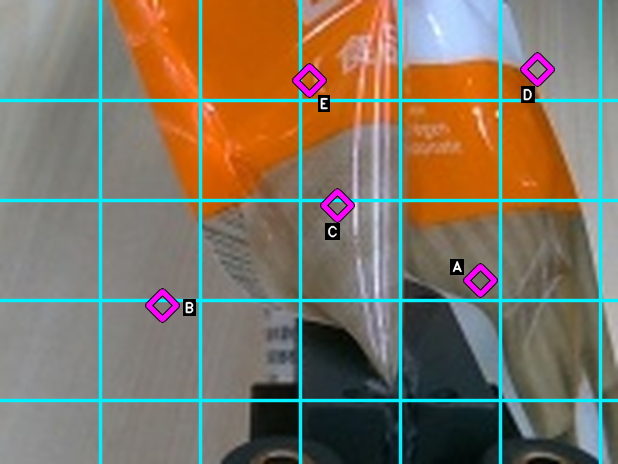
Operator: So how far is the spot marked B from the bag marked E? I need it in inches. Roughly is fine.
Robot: About 4 inches.
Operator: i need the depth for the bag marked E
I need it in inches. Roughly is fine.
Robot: Looks like 4 inches.
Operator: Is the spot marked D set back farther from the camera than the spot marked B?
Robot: Yes.
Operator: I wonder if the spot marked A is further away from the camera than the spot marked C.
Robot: Yes.
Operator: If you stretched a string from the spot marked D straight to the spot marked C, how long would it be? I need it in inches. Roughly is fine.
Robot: It's about 8 inches.
